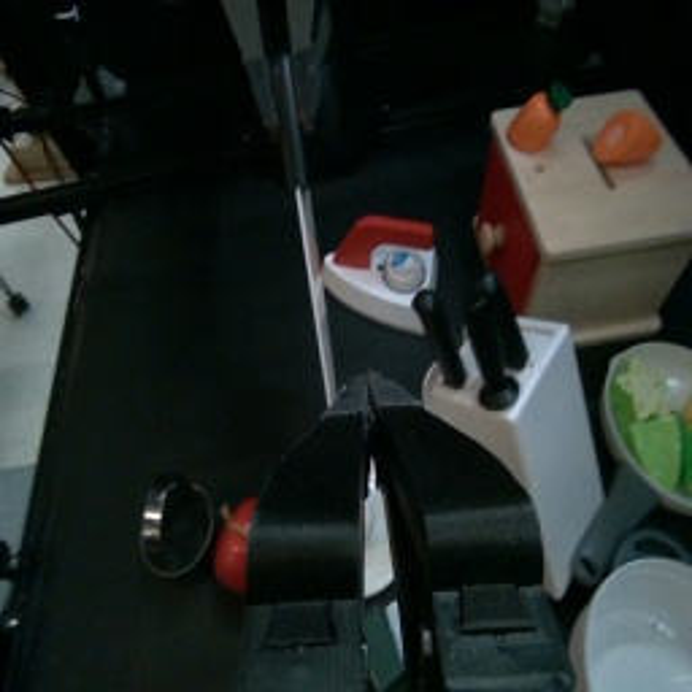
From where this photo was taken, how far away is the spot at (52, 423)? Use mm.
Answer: 427
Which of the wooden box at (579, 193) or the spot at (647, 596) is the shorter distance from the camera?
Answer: spot at (647, 596)
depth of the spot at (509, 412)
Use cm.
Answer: 25.4
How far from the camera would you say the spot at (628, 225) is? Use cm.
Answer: 35.0
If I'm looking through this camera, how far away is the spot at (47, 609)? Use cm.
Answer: 34.4
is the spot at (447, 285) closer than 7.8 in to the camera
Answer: no
